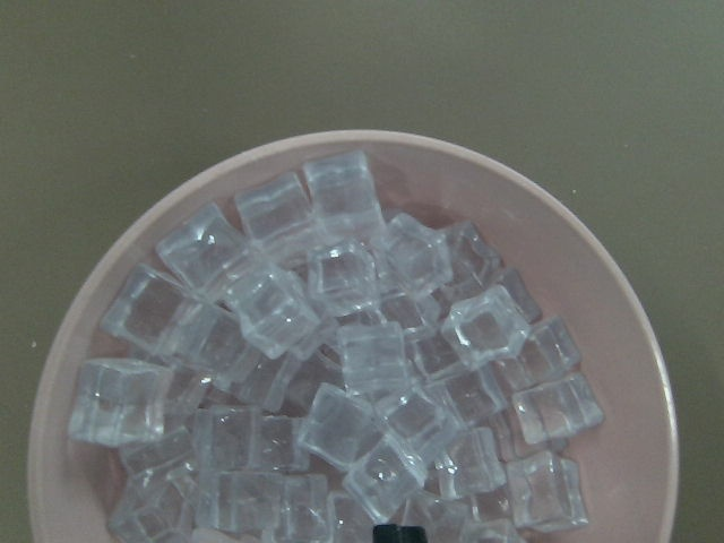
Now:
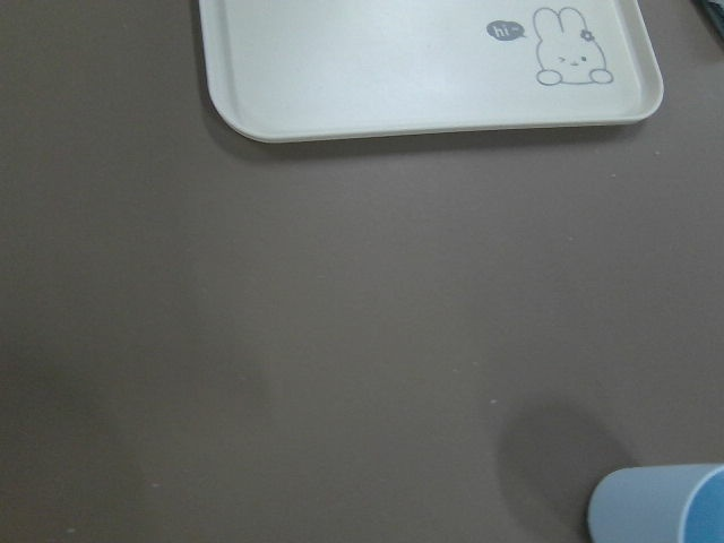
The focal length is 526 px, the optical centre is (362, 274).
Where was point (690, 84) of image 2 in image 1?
out of view
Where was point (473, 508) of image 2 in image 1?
out of view
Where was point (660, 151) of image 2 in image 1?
out of view
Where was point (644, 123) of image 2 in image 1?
out of view
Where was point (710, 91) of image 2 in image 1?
out of view
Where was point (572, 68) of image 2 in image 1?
out of view
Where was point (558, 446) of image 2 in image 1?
out of view
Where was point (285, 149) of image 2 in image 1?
out of view
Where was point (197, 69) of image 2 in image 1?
out of view
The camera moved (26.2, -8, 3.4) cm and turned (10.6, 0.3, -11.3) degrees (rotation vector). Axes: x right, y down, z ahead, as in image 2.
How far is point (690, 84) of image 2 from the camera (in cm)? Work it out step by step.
In image 1: out of view, so can't triangulate
Depth ≈ 39.0 cm
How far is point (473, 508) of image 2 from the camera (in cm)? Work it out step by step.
In image 1: out of view, so can't triangulate
Depth ≈ 28.5 cm
